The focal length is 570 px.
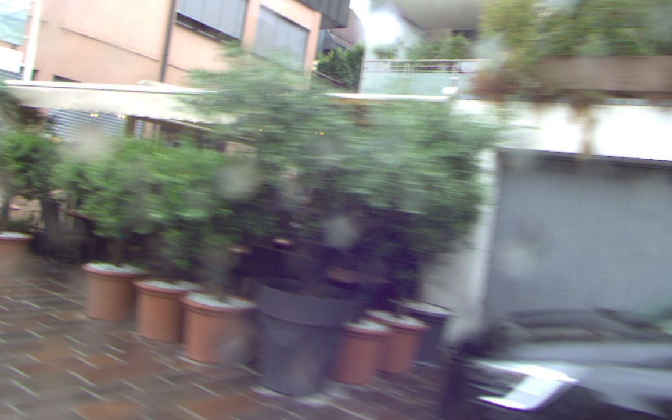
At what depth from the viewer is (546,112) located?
18.8 ft

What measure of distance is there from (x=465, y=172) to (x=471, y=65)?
8.16 ft

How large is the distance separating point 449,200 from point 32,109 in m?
6.42

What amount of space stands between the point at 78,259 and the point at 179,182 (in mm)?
5495

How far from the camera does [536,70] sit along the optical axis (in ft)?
19.3

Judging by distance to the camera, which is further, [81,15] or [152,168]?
[81,15]

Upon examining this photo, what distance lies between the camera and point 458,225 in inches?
203

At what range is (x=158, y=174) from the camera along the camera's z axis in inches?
178

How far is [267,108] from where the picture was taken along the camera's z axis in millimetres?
3665

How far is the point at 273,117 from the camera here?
3.69 meters

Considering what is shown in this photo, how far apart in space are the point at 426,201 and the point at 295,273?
2.15 metres

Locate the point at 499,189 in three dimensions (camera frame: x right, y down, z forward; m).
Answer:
(1.80, -0.22, 6.21)

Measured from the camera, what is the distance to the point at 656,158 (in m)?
5.15

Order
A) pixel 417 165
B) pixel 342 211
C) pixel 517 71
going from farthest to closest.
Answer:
1. pixel 517 71
2. pixel 342 211
3. pixel 417 165

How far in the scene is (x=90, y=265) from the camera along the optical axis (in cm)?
856

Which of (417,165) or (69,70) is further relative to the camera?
(69,70)

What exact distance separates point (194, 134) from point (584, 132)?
3.70 metres

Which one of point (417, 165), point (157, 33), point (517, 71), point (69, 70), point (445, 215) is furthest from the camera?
point (157, 33)

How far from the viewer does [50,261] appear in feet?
27.6

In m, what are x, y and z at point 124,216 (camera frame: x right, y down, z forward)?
(-1.76, 0.05, 4.88)

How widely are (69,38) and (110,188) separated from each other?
929 cm

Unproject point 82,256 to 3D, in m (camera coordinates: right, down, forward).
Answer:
(-3.54, 0.62, 8.23)

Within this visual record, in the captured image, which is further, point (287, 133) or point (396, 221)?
point (396, 221)
